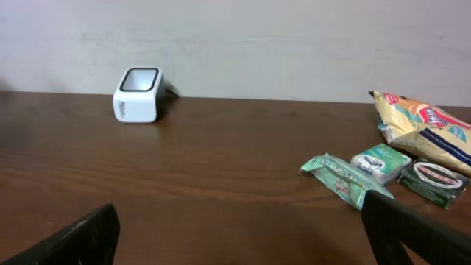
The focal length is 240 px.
how far do the fingers have to go forward to get to the green packet at (x=337, y=174) -> 18.8 cm
The green packet at (x=337, y=174) is on the left or the right of the end effector? -> right
